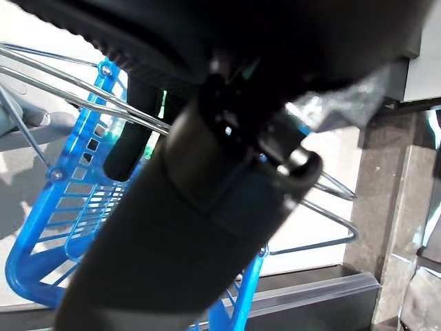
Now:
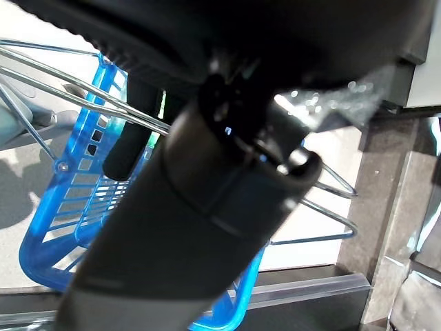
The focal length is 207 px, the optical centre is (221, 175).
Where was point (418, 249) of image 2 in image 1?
[424, 244]
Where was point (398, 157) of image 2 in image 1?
[398, 152]
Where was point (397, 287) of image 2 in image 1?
[406, 285]
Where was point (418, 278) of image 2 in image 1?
[426, 274]
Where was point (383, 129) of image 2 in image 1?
[381, 125]
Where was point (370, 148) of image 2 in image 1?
[369, 145]
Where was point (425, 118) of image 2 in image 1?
[422, 111]
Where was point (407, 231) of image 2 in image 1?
[412, 226]
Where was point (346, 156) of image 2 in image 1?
[346, 154]
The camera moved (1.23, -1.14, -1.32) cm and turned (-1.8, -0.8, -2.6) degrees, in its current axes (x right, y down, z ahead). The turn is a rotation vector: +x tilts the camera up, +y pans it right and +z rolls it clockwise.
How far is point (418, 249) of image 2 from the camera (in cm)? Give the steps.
Same point in image 1: (424, 244)
Lens distortion: small
Corrected for the turn = (424, 244) rotated by (1.8, 0.8, 2.6) degrees = (424, 247)
Parallax in x = 424 - 418 = 6 px, too small to triangulate
Depth ~ 73.9 cm
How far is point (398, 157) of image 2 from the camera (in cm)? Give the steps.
Same point in image 1: (398, 152)
Lens distortion: small
Corrected for the turn = (398, 152) rotated by (1.8, 0.8, 2.6) degrees = (405, 153)
Parallax in x = 405 - 398 = 7 px, too small to triangulate
Depth ~ 67.6 cm
